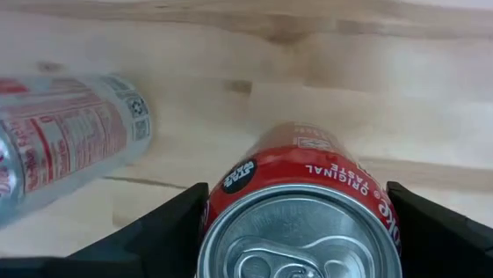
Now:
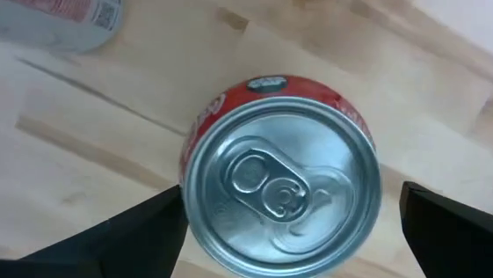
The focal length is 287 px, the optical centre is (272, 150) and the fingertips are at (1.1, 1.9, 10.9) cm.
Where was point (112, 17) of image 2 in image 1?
[146, 127]
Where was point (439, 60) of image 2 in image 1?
[454, 42]
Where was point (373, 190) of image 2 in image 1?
[387, 245]
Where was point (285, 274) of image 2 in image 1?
out of view
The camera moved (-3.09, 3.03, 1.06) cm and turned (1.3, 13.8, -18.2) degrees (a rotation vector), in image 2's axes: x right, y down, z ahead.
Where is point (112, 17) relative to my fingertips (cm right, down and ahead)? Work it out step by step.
Same point in image 1: (146, 127)
Lens distortion: small
Corrected for the turn = (146, 127) rotated by (-1.3, -13.8, 18.2) degrees = (69, 75)
Shift in y = 75 - 17 = 58 px
Pixels from centre = 75 - 150 = -75 px
Depth = (focal length · move down - pixels from centre · move ahead) / shift = (287 · 3.03 - (-75) · 1.06) / 58 = (869.61 - (-79.5)) / 58 = 949.11 / 58 = 16.4 cm
Right of the camera ≈ -9.3 cm
Down from the camera ≈ -7.7 cm
Offset = (right, down, depth) - fingertips = (-9.3, -7.7, 16.4) - (1.1, 1.9, 10.9) = (-10.4, -9.6, 5.5) cm
Is that point where the fingertips would close? no
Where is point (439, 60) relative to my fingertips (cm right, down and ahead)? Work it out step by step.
Same point in image 1: (454, 42)
Lens distortion: small
Corrected for the turn = (454, 42) rotated by (-1.3, -13.8, 18.2) degrees = (388, 106)
Shift in x = 388 - 439 = -51 px
Pixels from centre = 388 - 272 = 116 px
Depth = (focal length · move right - pixels from centre · move ahead) / shift = (287 · (-3.09) - 116 · 1.06) / (-51) = (-886.83 - 122.96) / (-51) = -1009.79 / (-51) = 19.8 cm
Right of the camera ≈ 11.7 cm
Down from the camera ≈ -6.3 cm
Offset = (right, down, depth) - fingertips = (11.7, -6.3, 19.8) - (1.1, 1.9, 10.9) = (10.6, -8.2, 8.9) cm
Is that point where the fingertips would close? no
